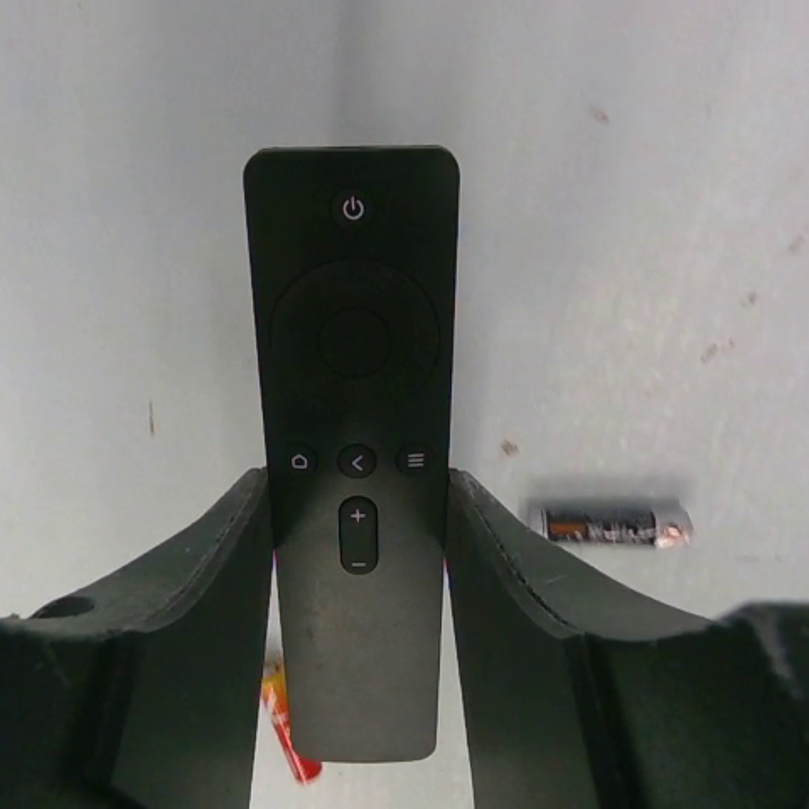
**Question:** What does the remote control at (349, 226) measure across?
**Answer:** 37 mm

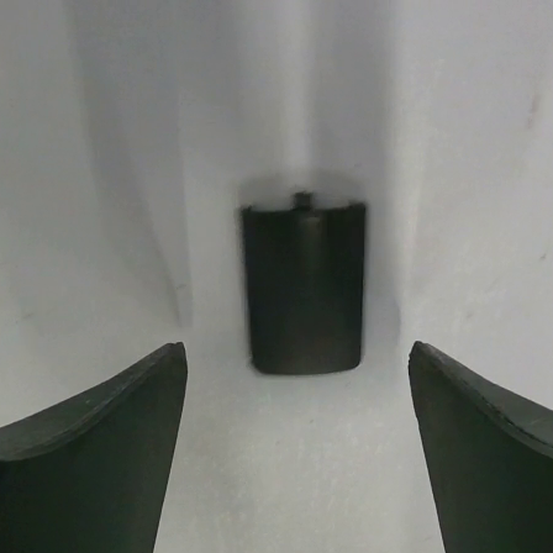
**Question:** What does the silvery-dark battery at (304, 249) measure across?
**Answer:** 36 mm

